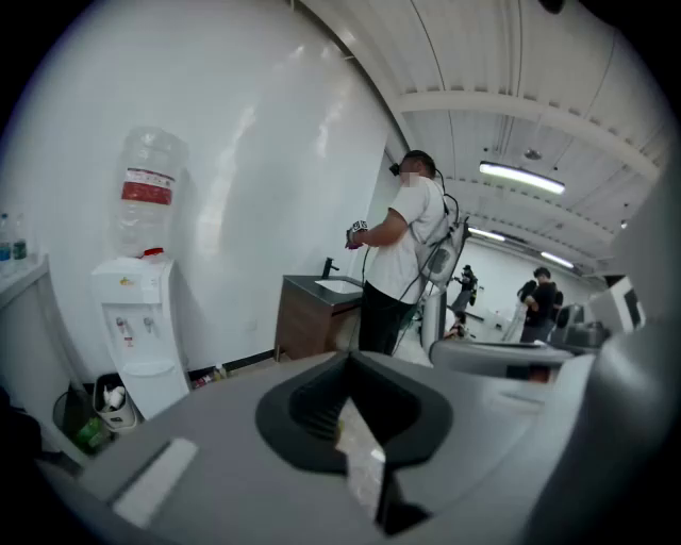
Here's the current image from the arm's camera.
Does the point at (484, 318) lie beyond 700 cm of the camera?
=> Nope
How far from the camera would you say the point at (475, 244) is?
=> The distance between the lens and the point at (475, 244) is 314.7 cm.
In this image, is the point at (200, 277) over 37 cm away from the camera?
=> Yep
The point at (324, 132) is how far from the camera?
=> The camera is separated from the point at (324, 132) by 88.1 cm.
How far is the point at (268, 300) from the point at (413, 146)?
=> The distance from the point at (268, 300) to the point at (413, 146) is 241.5 cm.
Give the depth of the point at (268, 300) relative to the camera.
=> From the lens, the point at (268, 300) is about 102.5 cm away.
